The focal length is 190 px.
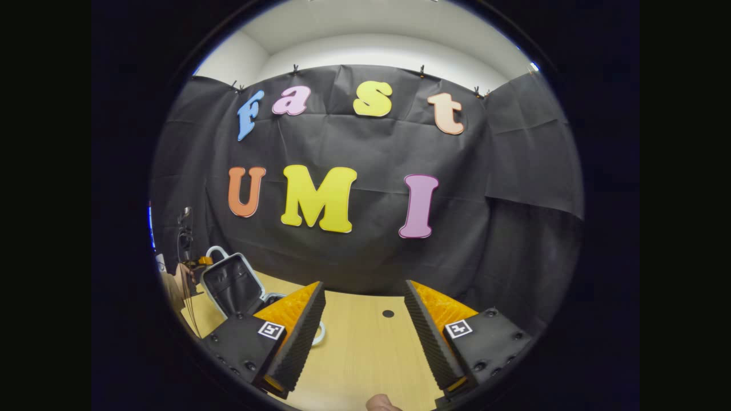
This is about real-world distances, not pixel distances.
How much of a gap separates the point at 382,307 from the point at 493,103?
1443 mm

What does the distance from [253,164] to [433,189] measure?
92.8cm

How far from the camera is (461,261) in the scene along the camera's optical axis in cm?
86.8

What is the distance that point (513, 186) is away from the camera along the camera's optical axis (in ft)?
2.253

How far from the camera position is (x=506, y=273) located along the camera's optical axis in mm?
740

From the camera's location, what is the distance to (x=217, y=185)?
88.8cm

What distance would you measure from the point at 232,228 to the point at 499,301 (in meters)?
1.613

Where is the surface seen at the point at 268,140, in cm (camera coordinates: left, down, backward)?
(49.8, -49.5, -81.0)

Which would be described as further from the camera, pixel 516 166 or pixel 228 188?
pixel 228 188

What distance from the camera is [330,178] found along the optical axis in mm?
801

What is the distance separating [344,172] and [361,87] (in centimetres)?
52.5

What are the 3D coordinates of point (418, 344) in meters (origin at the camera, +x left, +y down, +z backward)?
(-0.224, 0.554, -0.573)

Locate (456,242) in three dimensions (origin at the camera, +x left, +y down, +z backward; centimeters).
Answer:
(-47.4, 11.2, -86.3)

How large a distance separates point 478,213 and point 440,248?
0.963 feet

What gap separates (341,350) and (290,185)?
0.822 metres

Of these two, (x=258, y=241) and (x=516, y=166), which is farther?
(x=258, y=241)

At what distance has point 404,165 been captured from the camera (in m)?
0.778

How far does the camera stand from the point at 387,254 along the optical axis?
86.0 cm

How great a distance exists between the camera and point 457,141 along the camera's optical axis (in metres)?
0.742

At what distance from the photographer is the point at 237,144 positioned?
0.834 m
